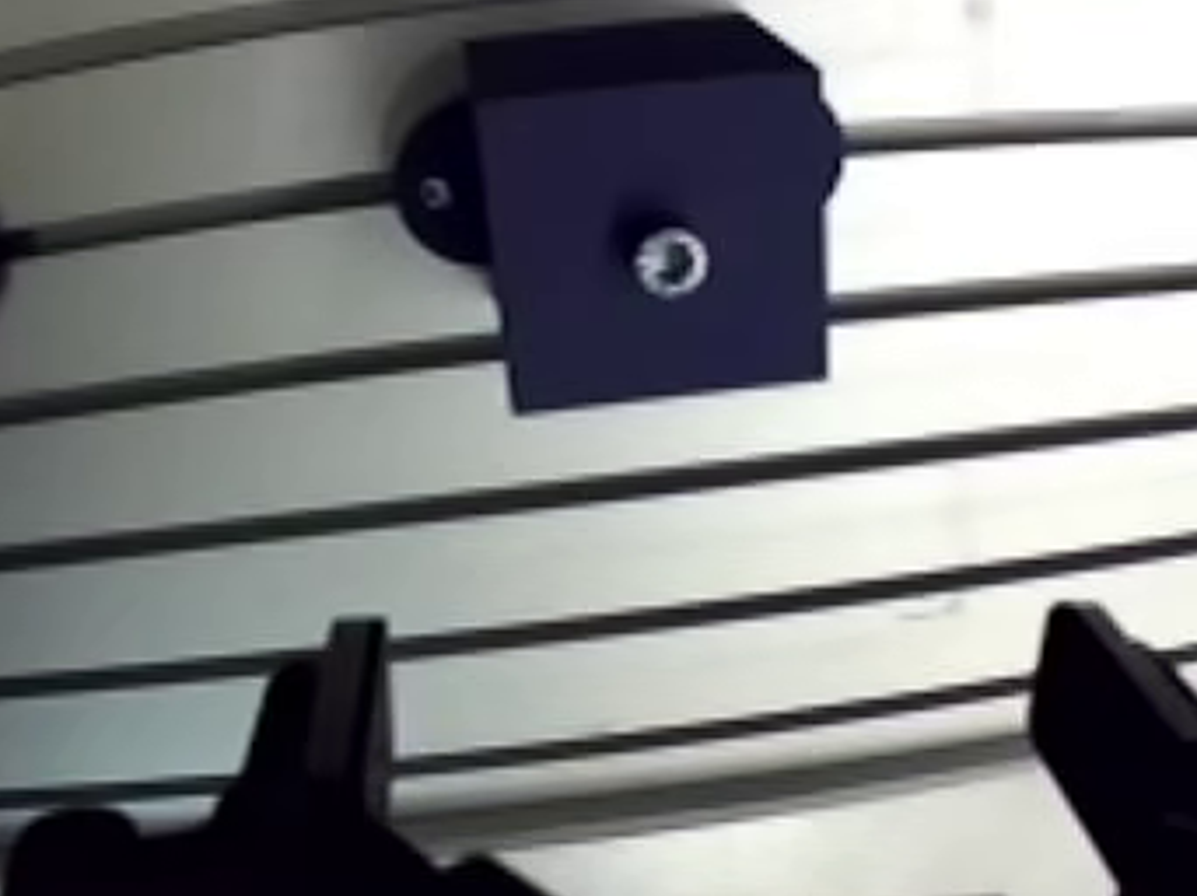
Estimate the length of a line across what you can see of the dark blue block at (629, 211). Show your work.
True span ≈ 7.7 cm
Edge pixels: (485, 228), (833, 188)
Span in the image = √((833 - 485)² + (228 - 188)²) = 350 px
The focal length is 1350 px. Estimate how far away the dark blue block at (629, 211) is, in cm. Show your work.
Depth = focal length × true span / span in the image = 1350 × 7.7 / 350 = 29.7 cm
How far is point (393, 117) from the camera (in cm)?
34.3
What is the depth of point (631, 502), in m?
0.404
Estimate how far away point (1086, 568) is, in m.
0.424
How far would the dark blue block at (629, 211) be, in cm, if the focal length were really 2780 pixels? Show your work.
Depth = focal length × true span / span in the image = 2780 × 7.7 / 350 = 61.2 cm
